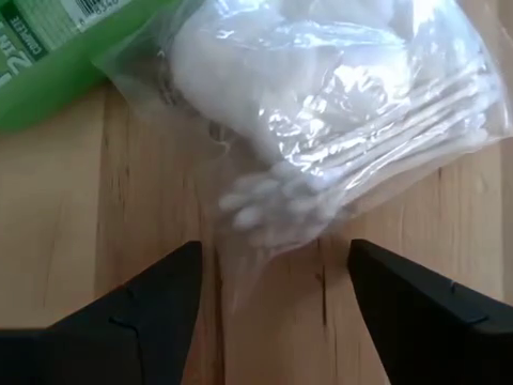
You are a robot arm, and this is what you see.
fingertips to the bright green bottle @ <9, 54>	0.094 metres
